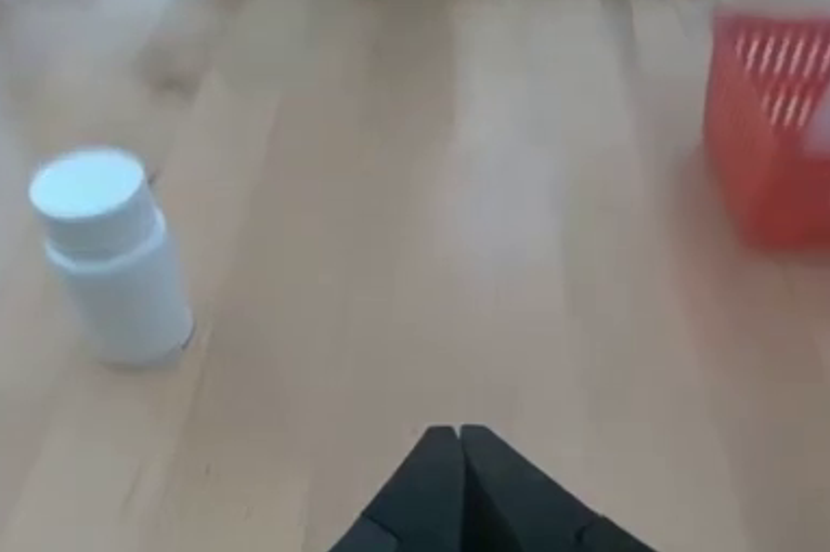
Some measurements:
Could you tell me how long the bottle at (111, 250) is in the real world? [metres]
close to 0.076 m

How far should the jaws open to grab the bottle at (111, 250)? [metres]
Close to 0.037 m.

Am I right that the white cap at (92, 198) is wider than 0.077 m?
No

